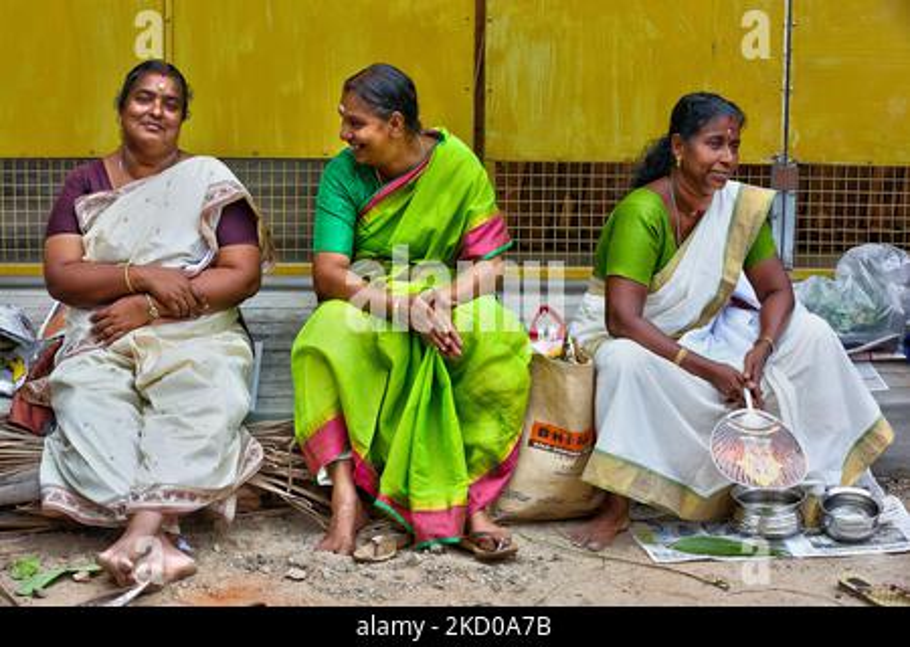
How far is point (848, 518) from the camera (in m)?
4.512
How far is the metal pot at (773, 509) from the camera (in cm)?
447.3
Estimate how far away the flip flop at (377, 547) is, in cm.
430.1
